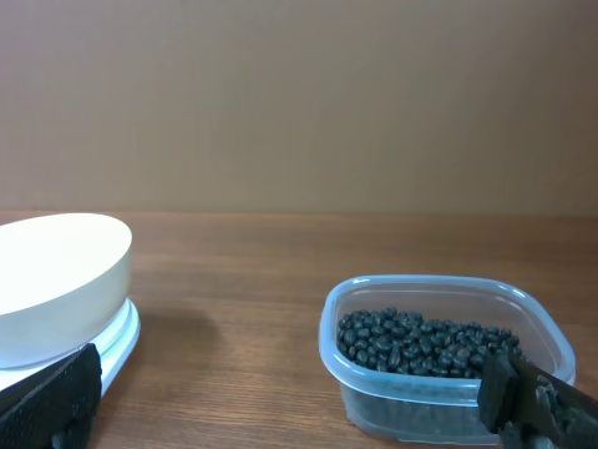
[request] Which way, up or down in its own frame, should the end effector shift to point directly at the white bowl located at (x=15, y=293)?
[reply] down
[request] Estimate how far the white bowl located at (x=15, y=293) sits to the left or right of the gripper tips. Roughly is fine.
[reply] left 26 centimetres
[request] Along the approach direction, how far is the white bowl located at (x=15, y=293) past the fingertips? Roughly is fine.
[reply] 24 centimetres
